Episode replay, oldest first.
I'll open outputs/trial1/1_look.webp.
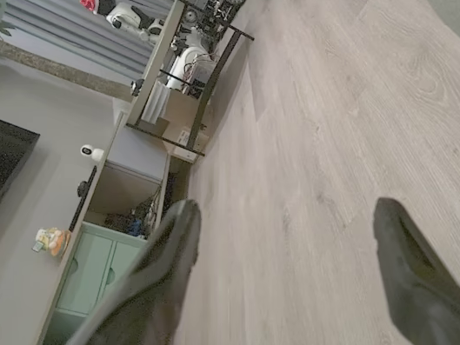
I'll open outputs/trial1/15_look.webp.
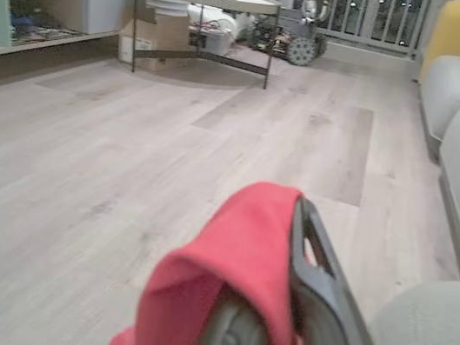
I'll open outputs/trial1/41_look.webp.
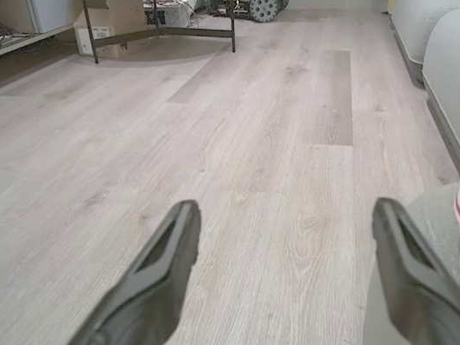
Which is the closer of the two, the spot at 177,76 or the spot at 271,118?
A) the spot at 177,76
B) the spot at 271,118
B) the spot at 271,118

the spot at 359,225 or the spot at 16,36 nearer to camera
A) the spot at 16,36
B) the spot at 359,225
B) the spot at 359,225

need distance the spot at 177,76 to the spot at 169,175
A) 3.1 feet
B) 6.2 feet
A) 3.1 feet

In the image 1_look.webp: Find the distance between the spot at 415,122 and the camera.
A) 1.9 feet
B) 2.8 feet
B) 2.8 feet

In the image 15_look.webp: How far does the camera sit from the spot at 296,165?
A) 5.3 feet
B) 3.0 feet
A) 5.3 feet

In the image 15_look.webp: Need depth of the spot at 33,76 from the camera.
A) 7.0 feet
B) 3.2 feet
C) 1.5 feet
A) 7.0 feet

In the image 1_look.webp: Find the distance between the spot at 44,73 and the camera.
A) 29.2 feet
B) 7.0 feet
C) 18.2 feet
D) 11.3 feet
D) 11.3 feet

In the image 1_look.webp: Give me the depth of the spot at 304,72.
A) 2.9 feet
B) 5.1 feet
B) 5.1 feet

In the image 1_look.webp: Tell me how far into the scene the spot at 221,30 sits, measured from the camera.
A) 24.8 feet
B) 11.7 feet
B) 11.7 feet

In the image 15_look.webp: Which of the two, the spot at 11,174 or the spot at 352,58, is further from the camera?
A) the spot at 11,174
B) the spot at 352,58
B) the spot at 352,58

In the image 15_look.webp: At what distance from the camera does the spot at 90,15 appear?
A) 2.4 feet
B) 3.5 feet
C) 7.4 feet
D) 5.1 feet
C) 7.4 feet

